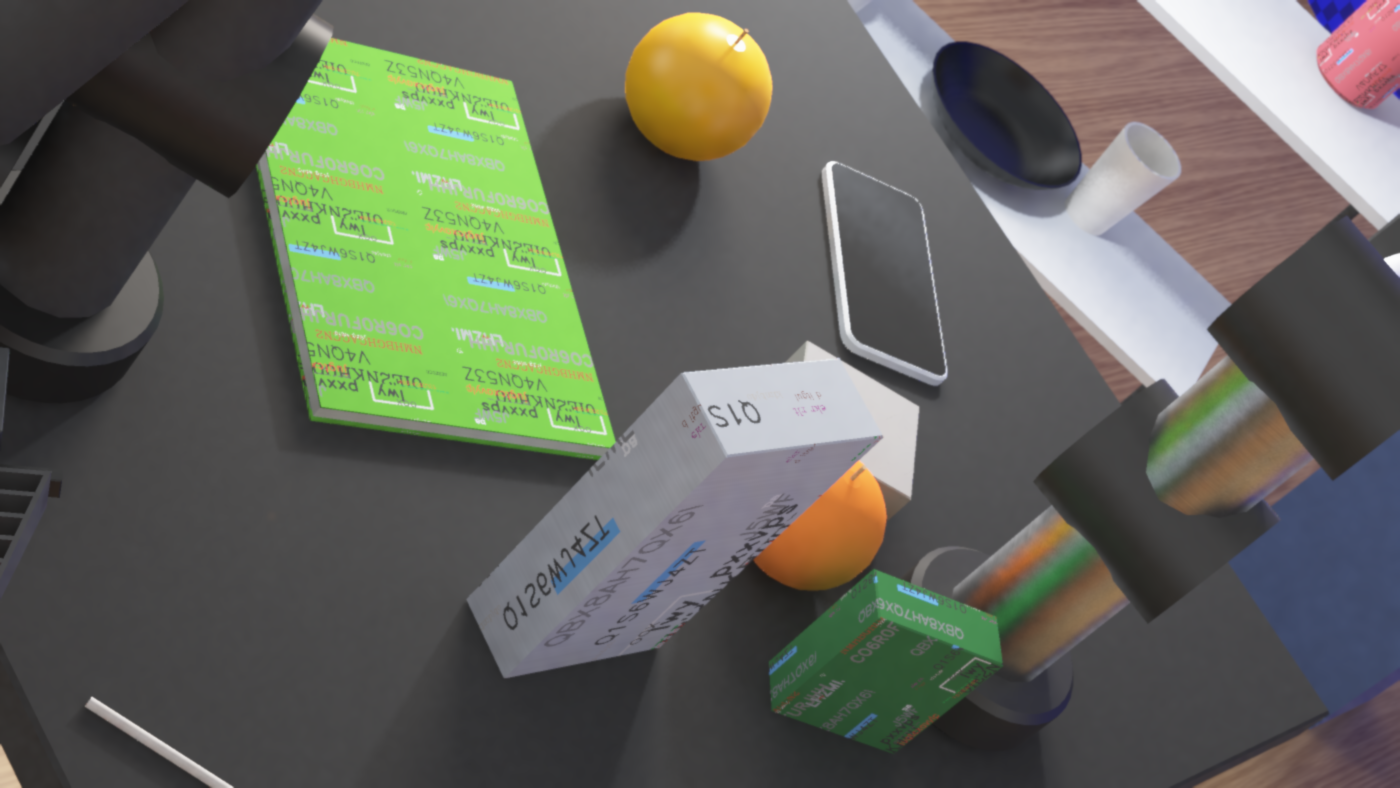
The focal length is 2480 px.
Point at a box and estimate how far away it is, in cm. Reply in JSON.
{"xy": [884, 662], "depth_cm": 114.8}
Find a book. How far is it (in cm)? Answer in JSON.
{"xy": [426, 260], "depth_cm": 120.7}
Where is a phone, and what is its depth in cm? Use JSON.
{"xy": [883, 274], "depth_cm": 142.7}
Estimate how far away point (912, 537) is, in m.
1.314
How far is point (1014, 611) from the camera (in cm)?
120.5
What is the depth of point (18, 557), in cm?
82.8
